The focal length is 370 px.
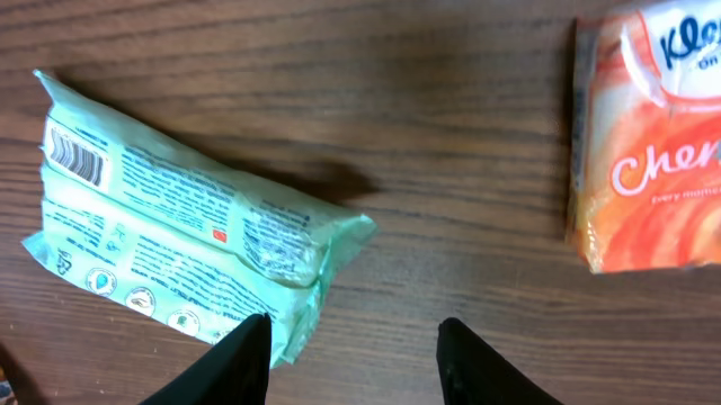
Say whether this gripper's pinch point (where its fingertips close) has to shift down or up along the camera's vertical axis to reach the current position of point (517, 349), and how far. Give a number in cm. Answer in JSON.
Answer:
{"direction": "down", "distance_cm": 2.9}

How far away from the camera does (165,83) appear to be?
0.435 feet

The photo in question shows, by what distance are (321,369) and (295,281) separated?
7.3 cm

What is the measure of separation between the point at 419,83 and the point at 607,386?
15.4 cm

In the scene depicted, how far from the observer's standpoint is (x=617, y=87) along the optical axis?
0.091 m

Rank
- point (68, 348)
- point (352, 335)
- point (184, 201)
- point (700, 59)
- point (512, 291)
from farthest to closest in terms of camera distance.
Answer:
point (68, 348), point (352, 335), point (512, 291), point (184, 201), point (700, 59)

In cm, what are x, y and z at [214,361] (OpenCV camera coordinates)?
(-2.7, 3.0, 6.7)

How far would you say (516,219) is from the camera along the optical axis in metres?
0.134

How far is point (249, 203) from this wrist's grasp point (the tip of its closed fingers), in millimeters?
56

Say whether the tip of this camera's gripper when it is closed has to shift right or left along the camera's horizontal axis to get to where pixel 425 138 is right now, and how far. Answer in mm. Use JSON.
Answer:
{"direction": "right", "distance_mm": 24}

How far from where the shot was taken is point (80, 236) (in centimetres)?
14.2

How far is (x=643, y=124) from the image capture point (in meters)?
0.092

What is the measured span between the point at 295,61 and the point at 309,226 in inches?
2.21

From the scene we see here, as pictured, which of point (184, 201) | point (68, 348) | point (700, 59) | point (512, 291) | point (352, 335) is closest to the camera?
point (700, 59)

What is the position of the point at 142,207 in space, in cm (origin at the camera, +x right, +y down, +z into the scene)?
(-7.7, 0.2, 13.1)

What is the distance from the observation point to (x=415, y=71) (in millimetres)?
119

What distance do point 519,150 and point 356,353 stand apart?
114 mm

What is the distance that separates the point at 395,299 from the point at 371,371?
0.044 metres

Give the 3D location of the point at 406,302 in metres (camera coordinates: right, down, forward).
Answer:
(0.021, 0.043, 0.155)

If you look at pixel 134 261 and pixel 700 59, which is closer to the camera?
pixel 700 59

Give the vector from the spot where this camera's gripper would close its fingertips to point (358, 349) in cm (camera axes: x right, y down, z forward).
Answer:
(0.1, 3.4, 7.4)

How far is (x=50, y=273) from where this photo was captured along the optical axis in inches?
7.05

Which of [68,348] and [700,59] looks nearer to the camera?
[700,59]

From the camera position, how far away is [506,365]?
2.63 inches

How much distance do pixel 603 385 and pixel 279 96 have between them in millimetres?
181

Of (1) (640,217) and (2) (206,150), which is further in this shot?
(2) (206,150)

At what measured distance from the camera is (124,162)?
0.404 ft
